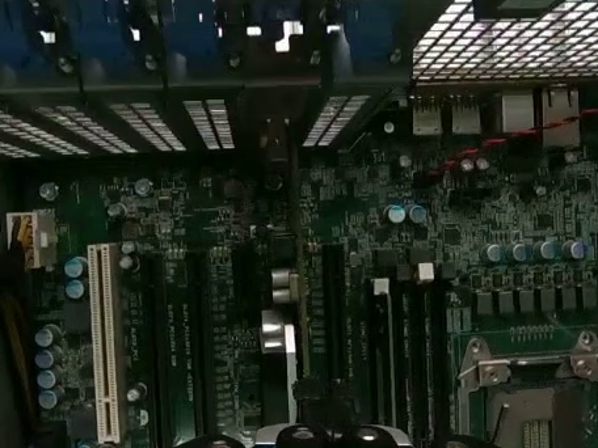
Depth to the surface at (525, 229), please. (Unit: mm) 248 mm
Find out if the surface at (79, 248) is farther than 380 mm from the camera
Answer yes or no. no
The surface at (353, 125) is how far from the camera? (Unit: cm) 18.9 cm
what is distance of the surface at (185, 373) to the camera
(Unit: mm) 233 mm
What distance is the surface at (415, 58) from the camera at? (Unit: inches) 6.9 in
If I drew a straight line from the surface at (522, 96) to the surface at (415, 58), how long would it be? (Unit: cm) 7.2 cm
